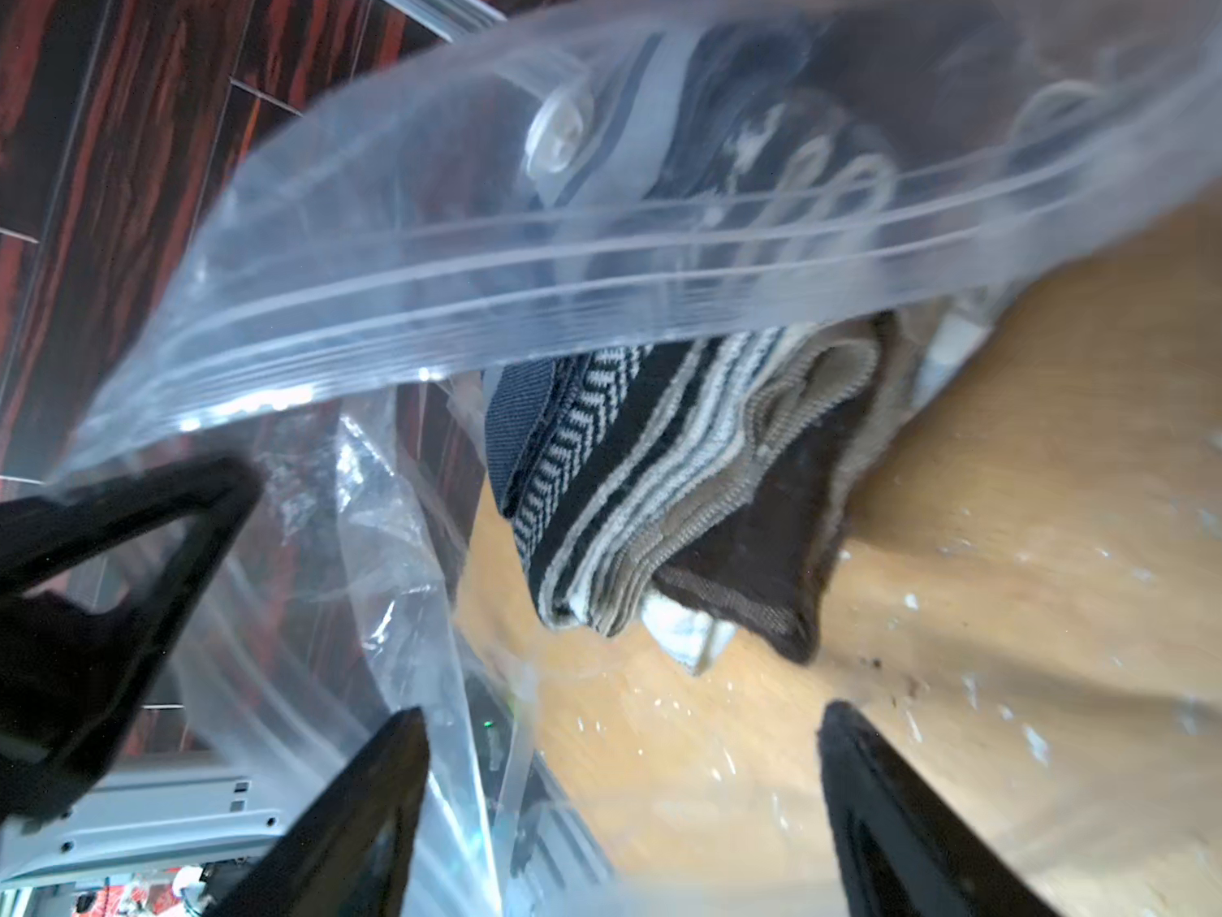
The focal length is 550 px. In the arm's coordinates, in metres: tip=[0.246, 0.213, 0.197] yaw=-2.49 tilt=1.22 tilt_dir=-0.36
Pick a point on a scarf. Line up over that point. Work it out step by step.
Scarf: pixel (670, 482)
Going straight down, the gripper lands at: (1047, 730)
Gap right in the picture ≈ -0.071 m
Gap up in the picture ≈ 0.084 m
Picture right, in the arm's axes = (cos(yaw), sin(yaw)) = (cos(-2.49), sin(-2.49)) = (-0.795, -0.606)
Picture up, in the arm's axes = (-sin(yaw), cos(yaw)) = (0.606, -0.795)
Move = gap right × picture right + gap up × picture up = -0.071 × (-0.795, -0.606) + 0.084 × (0.606, -0.795) = (0.107, -0.024) m
New position = tip + move = (0.246, 0.213) + (0.107, -0.024) = (0.353, 0.189) m
Length of the move = √(0.107² + (-0.024)²) = 0.110 m
Lined up before moving (within 0.02 m)? 0.110 ≥ 0.02, so no
